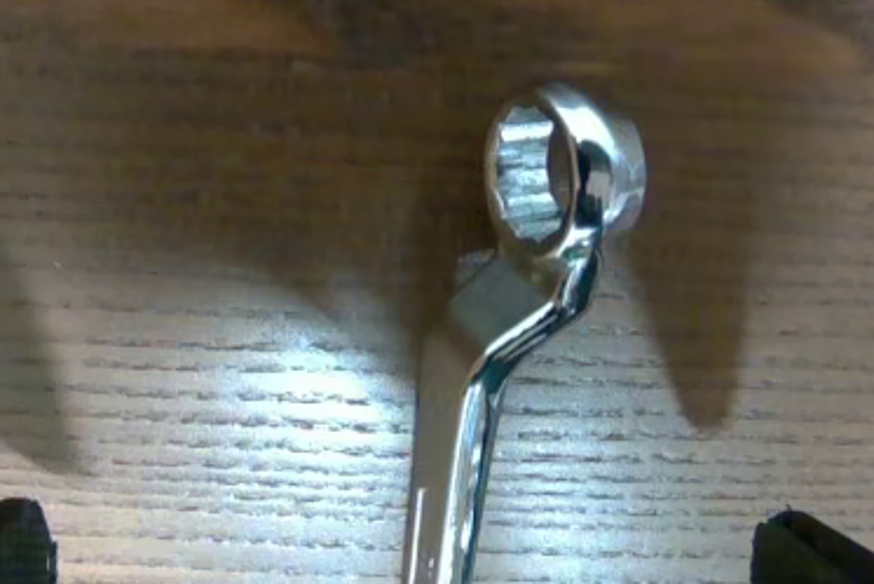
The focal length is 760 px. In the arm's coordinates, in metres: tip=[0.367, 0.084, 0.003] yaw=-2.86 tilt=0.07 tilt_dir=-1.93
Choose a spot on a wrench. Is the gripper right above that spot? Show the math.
Wrench: at (469, 418)
Going straight down, the gripper lands at: (395, 473)
Offset right in the image: about 0.010 m
Offset up in the image: about 0.011 m
Image right, in the arm's axes = (cos(yaw), sin(yaw)) = (cos(-2.86), sin(-2.86)) = (-0.961, -0.278)
Image up, in the arm's axes = (-sin(yaw), cos(yaw)) = (0.278, -0.961)
Move = offset right * image right + offset up * image up = 0.010 * (-0.961, -0.278) + 0.011 * (0.278, -0.961) = (-0.007, -0.013) m
Target = tip + move = (0.367, 0.084) + (-0.007, -0.013) = (0.360, 0.071) m
Distance to move = sqrt((-0.007)^2 + (-0.013)^2) = 0.015 m
Lined up (within 0.02 m)? 0.015 < 0.02, so yes
